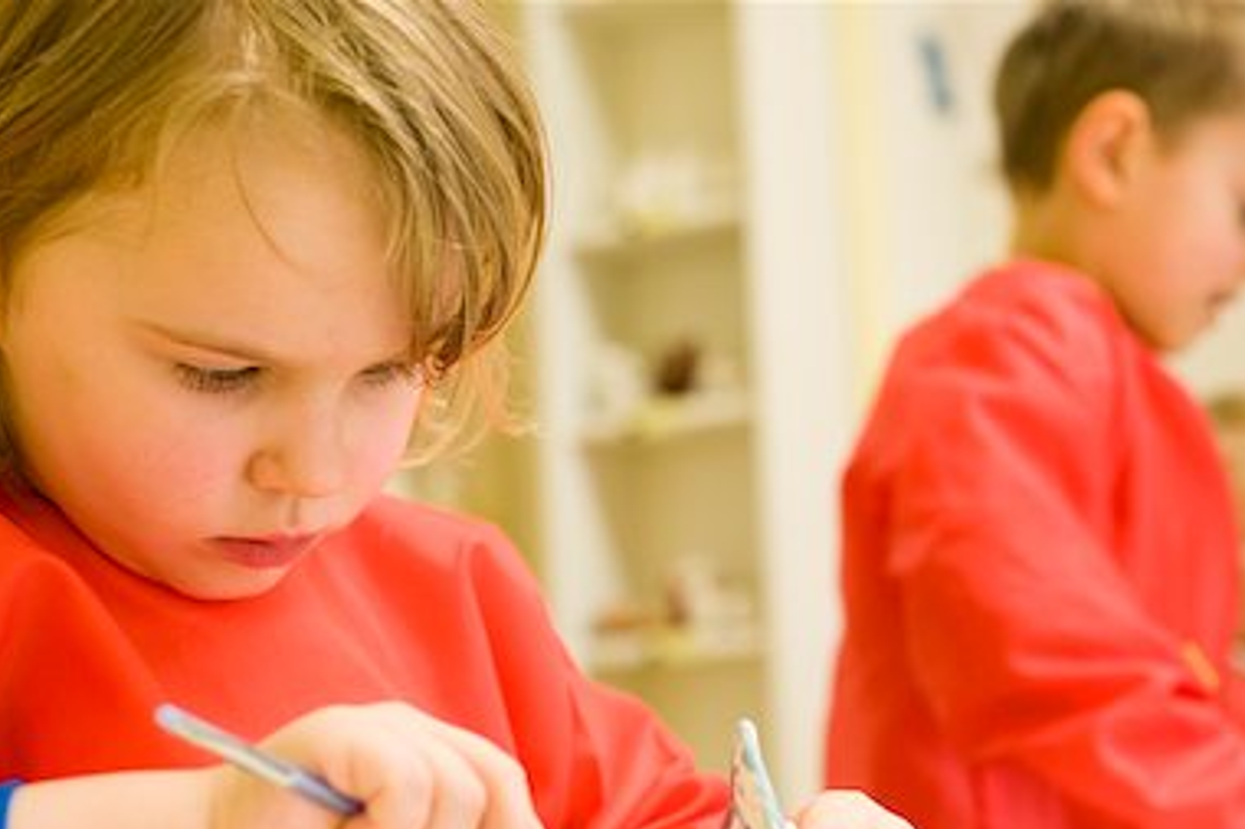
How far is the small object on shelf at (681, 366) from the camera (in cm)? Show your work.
Edges: (681, 338), (681, 394)
Real size ≈ 4.6 cm
Apparent size = 394 - 338 = 56 px
Focal length ≈ 3280 px
Depth = focal length · real size / apparent size = 3280 · 4.6 / 56 = 269.4 cm
